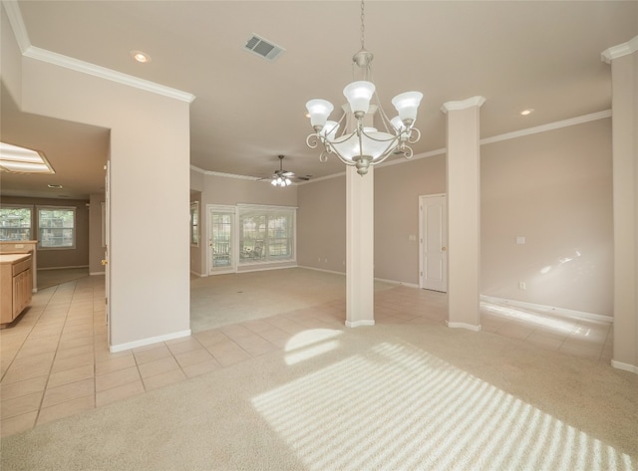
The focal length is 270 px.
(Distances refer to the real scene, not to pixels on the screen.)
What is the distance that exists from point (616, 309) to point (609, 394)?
0.95m

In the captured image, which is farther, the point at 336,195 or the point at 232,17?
the point at 336,195

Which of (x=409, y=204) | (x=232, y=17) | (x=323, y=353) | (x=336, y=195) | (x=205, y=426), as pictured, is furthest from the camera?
(x=336, y=195)

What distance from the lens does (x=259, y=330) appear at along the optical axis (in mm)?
3619

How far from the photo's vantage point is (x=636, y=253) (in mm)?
2543

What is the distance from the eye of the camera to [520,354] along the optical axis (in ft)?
9.50

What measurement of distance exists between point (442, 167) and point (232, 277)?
603 centimetres

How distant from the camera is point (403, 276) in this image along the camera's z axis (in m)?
6.71

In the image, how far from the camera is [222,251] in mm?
8414

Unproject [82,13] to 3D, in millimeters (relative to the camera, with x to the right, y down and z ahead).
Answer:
(-1847, -1734, 2133)

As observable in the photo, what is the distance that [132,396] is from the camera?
7.13 ft

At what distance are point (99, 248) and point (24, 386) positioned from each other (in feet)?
24.9

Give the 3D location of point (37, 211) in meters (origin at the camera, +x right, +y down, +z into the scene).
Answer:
(-9.80, -0.83, 9.52)

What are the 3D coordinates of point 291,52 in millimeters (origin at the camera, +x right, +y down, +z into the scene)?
(-263, -1762, 2627)

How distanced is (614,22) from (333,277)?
6551mm

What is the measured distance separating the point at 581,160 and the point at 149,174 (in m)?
6.02

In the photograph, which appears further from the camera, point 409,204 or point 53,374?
point 409,204

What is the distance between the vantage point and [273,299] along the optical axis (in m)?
5.27

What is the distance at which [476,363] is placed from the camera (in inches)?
106

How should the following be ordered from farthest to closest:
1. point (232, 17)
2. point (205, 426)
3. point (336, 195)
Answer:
point (336, 195) > point (232, 17) > point (205, 426)

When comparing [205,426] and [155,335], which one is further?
[155,335]

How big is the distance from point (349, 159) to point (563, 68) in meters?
2.62

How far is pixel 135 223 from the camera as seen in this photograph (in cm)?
306
